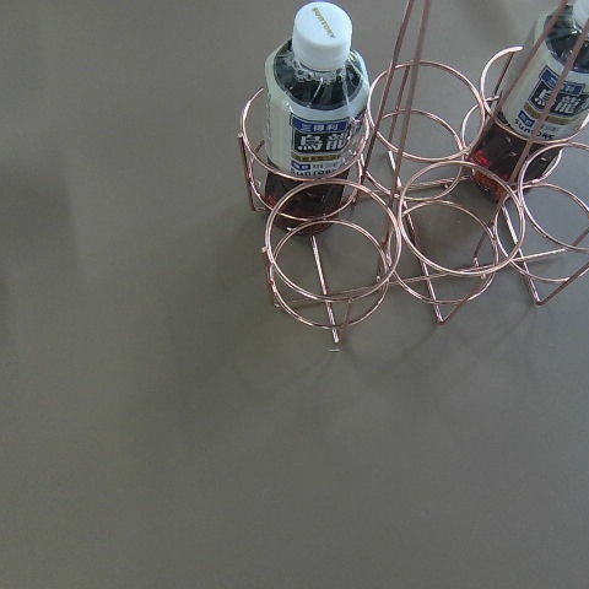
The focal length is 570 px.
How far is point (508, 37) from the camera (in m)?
0.593
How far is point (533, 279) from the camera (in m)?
0.467
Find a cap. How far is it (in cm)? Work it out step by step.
Position in the image: (320, 27)
Edge pixels: (294, 33), (350, 39)
Apparent span = sqrt((350 - 294)**2 + (39 - 33)**2) = 56 px
Physical span ~ 2.9 cm
Depth = focal length * physical span / apparent span = 570 * 2.9 / 56 = 29.5 cm
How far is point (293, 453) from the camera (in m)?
0.423
